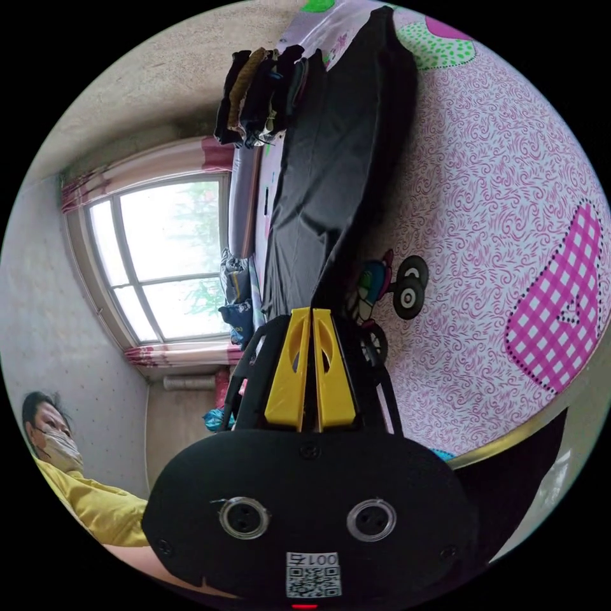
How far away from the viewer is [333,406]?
0.063 m

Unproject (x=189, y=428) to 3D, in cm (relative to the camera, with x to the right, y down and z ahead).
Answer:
(-191.9, 188.4, 213.3)

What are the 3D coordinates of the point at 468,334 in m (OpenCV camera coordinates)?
(0.103, 0.015, 0.087)

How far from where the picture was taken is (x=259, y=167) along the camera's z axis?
3.303ft

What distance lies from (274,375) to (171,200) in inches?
94.52

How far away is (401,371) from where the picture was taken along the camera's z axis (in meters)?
0.146

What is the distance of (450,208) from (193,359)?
9.778 feet

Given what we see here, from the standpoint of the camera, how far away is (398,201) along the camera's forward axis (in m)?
0.128

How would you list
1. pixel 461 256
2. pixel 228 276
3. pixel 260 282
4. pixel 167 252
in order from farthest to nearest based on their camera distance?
1. pixel 167 252
2. pixel 228 276
3. pixel 260 282
4. pixel 461 256

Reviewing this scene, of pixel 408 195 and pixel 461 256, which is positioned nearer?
pixel 461 256

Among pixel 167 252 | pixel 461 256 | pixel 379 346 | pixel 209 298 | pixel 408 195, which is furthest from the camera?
pixel 209 298

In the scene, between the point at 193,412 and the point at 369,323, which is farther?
the point at 193,412

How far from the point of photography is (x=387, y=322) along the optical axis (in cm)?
16.2

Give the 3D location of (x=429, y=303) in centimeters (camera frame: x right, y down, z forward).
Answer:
(9.1, -0.6, 11.6)

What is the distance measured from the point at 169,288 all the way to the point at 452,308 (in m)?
2.776

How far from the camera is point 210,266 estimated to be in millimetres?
2065

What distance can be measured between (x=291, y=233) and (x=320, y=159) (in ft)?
0.671

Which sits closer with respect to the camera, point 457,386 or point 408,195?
point 457,386

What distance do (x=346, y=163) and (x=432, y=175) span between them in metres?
0.133

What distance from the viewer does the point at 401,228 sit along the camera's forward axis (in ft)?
0.431

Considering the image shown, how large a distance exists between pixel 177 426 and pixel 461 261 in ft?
11.687

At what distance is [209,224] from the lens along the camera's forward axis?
1.787 meters

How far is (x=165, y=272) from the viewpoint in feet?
6.132
